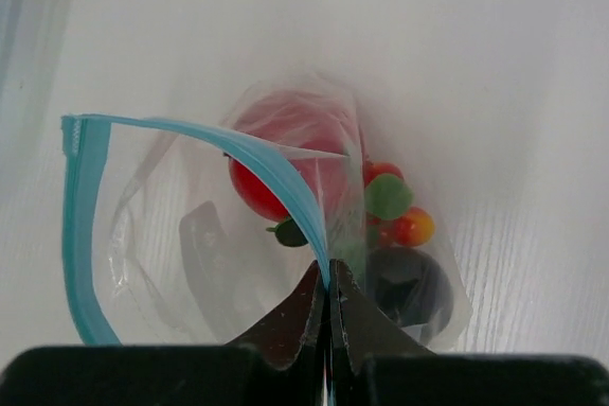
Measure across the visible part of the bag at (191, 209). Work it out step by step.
True size ~ 25.3 cm
Edge pixels: (64, 209), (421, 209)
Apparent size = 421 - 64 = 357 px
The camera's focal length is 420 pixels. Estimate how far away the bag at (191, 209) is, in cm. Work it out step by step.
Distance = focal length * true size / apparent size = 420 * 25.3 / 357 = 29.8 cm
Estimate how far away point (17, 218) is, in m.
0.302
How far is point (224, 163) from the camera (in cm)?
28.5
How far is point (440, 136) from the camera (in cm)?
27.0
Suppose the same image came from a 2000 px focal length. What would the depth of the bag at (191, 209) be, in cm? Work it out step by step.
Distance = focal length * true size / apparent size = 2000 * 25.3 / 357 = 141.7 cm
